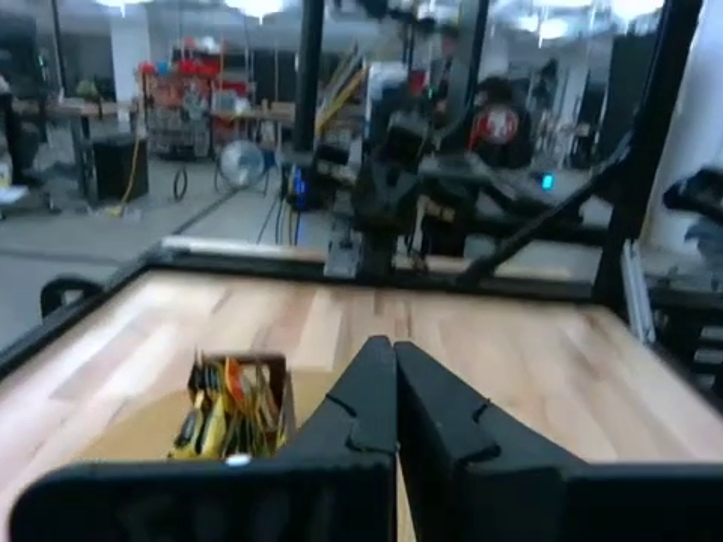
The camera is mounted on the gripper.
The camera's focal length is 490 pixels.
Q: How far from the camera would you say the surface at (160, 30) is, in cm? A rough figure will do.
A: 363 cm
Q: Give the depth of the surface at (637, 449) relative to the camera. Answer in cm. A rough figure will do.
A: 43 cm
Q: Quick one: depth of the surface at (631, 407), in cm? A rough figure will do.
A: 49 cm
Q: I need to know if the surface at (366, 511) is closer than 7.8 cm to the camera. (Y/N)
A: Y
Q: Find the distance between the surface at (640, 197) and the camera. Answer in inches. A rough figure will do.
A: 28 in
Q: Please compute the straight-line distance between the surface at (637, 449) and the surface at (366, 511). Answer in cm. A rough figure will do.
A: 48 cm
